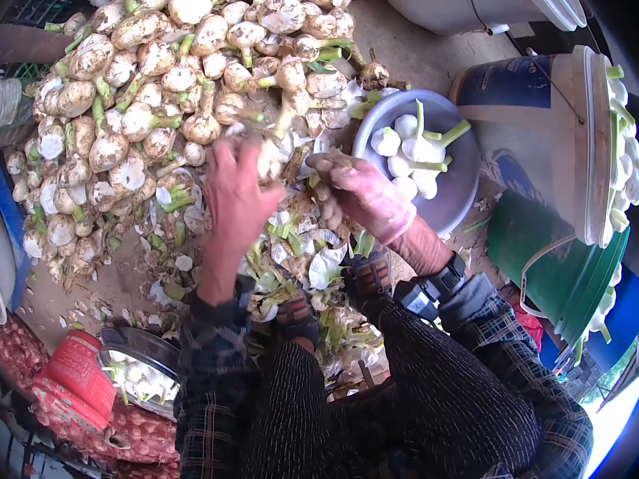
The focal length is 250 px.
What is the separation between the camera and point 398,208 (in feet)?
0.785

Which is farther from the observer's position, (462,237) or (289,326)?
(462,237)

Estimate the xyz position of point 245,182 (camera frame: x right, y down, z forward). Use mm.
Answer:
(-71, -56, 226)

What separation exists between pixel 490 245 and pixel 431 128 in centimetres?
38.2

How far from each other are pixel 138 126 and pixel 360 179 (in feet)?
0.828

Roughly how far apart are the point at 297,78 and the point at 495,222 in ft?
1.842

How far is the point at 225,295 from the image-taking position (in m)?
0.253

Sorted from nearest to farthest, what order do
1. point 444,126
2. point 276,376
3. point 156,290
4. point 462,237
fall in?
point 276,376 < point 444,126 < point 156,290 < point 462,237

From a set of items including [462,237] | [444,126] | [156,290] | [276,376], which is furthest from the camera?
[462,237]

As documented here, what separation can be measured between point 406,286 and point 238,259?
195 millimetres

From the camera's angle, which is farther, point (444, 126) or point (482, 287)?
point (444, 126)

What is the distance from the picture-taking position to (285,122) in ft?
0.862

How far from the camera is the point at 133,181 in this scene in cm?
24.5

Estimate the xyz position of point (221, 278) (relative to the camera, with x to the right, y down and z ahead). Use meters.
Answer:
(-0.104, 0.042, 0.245)

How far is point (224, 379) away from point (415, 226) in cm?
28.7

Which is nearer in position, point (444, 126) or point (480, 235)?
point (444, 126)

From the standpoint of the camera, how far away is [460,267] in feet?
0.830

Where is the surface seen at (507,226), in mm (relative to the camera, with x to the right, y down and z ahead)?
(463, -31, 467)

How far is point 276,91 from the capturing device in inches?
12.52

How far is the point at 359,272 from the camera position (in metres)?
0.422

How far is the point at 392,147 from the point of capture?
356 millimetres

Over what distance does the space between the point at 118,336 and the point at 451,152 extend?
759mm

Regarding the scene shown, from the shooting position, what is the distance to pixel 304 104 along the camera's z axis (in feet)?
0.977
